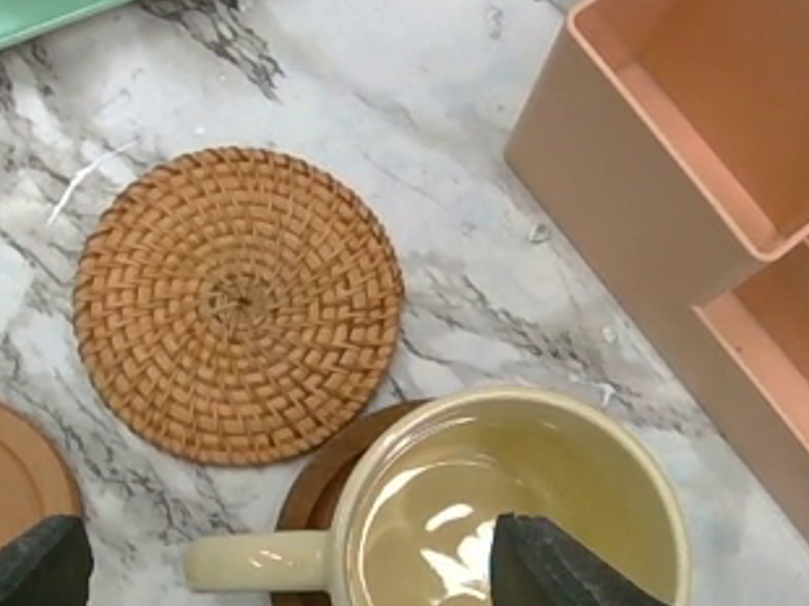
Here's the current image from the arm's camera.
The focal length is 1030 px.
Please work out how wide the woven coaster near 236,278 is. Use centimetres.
10.5
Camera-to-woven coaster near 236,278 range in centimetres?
33.8
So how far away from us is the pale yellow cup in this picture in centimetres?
31.7
